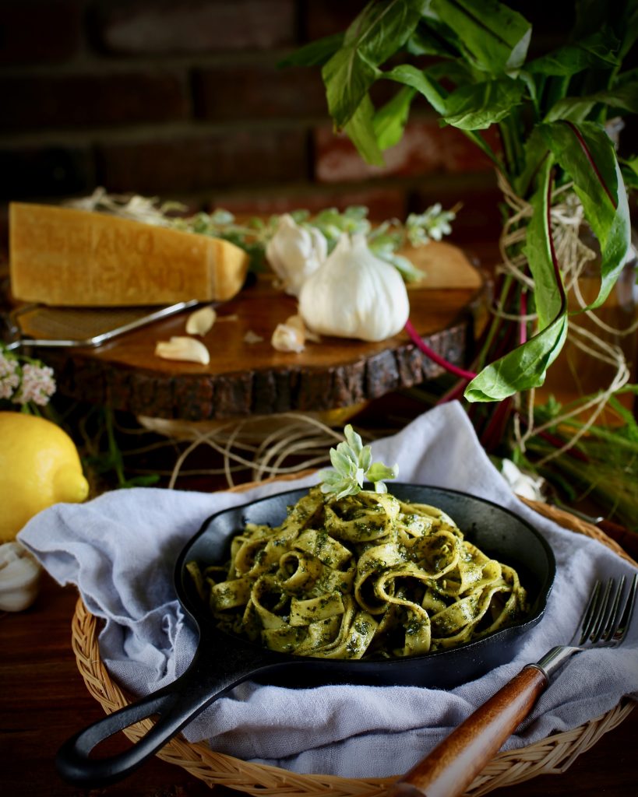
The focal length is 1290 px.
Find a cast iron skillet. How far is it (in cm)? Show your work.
Location: (307, 670)
Edges: (60, 750), (546, 542)
Span in the image = √((546 − 60)² + (750 − 542)²) = 529 px
Real span ≈ 21.7 cm
Distance from the camera = focal length × real span ÷ span in the image = 1290 × 21.7 ÷ 529 = 52.9 cm
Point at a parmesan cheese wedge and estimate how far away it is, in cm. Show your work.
Location: (114, 260)
Edges: (9, 249), (245, 274)
Span in the image = √((245 − 9)² + (274 − 249)²) = 237 px
Real span ≈ 15.0 cm
Distance from the camera = focal length × real span ÷ span in the image = 1290 × 15.0 ÷ 237 = 81.6 cm
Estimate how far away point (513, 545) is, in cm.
60.1
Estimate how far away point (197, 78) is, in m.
1.172
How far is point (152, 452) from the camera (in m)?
0.796
